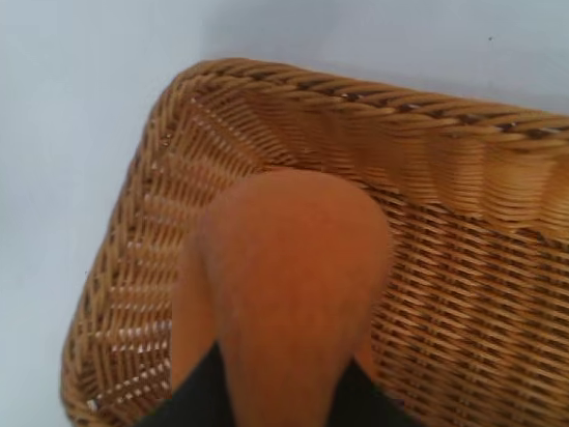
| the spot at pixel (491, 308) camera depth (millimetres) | 249 |
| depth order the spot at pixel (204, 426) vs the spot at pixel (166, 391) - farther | spot at pixel (166, 391) |
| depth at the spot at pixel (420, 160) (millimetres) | 233 |
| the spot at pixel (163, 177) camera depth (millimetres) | 257 |
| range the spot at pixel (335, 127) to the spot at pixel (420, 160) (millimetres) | 40 |
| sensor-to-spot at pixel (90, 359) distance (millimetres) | 245 |
